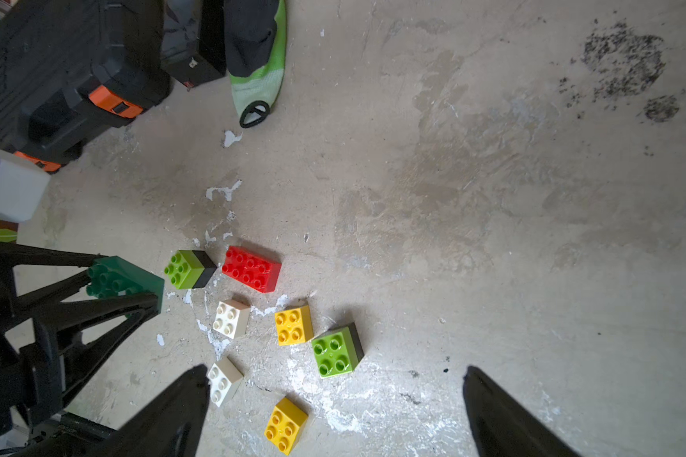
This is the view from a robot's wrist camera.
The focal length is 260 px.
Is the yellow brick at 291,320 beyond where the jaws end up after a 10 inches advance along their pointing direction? no
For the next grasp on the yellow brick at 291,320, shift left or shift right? left
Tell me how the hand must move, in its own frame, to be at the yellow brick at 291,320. 1.6 inches left, then 4.1 inches down, then 5.4 inches forward
